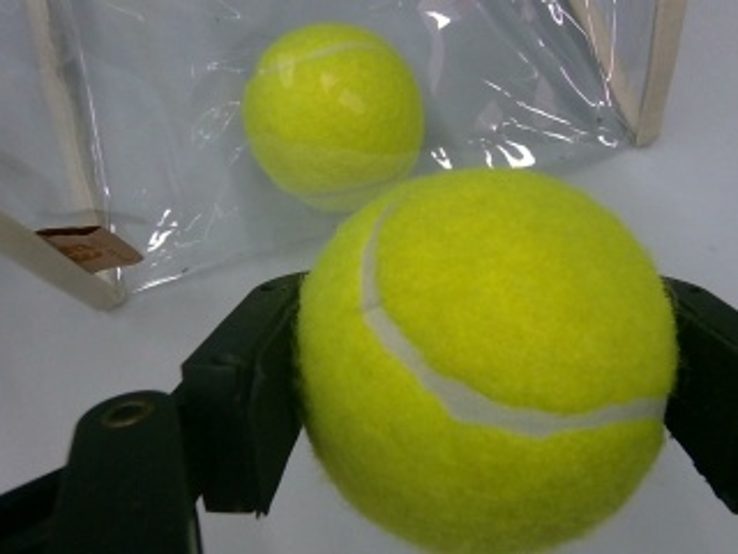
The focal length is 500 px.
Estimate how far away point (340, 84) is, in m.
0.159
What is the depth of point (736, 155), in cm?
23.3
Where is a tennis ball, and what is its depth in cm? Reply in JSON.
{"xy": [490, 352], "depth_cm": 6.6}
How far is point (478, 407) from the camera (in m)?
0.064
